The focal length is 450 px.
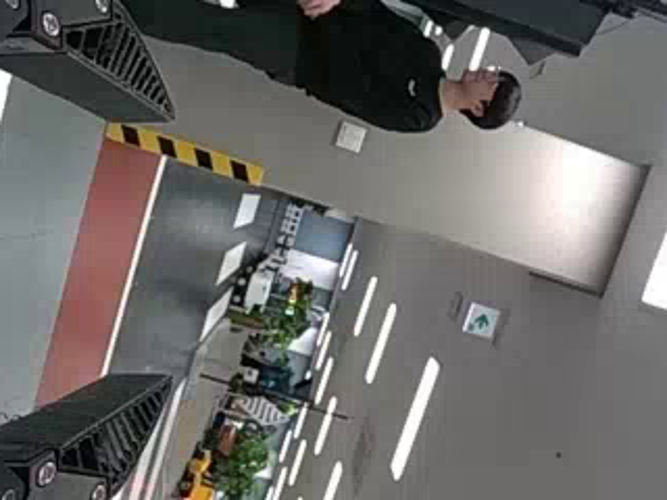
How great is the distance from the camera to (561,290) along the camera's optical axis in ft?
8.988

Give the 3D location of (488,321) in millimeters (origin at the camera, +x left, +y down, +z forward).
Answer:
(-1140, 529, 3304)

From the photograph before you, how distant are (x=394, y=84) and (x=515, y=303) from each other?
7.198ft

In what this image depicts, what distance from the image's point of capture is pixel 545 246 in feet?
7.569

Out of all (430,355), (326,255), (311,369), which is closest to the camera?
(430,355)

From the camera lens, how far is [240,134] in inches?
87.00

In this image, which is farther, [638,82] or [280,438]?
[280,438]

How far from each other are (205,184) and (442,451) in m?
3.247

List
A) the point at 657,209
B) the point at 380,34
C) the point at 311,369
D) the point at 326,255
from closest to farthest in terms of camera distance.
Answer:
1. the point at 380,34
2. the point at 657,209
3. the point at 311,369
4. the point at 326,255

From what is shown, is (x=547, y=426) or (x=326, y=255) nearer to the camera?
(x=547, y=426)

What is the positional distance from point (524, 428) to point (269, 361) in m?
7.681

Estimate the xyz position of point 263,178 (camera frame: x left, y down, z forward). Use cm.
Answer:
(34.6, -35.7, 223.8)

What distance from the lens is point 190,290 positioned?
5.231m

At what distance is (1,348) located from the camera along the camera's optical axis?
75.26 inches

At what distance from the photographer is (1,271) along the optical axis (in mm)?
1753

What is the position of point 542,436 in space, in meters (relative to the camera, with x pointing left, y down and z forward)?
(-1.175, 1.050, 2.509)

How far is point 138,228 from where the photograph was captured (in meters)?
3.132

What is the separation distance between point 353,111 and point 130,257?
82.21 inches

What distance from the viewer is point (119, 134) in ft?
7.249

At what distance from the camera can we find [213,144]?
221.0 cm

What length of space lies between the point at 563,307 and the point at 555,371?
38.7cm

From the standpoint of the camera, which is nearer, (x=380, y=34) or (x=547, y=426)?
(x=380, y=34)

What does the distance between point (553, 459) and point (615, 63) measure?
8.245ft
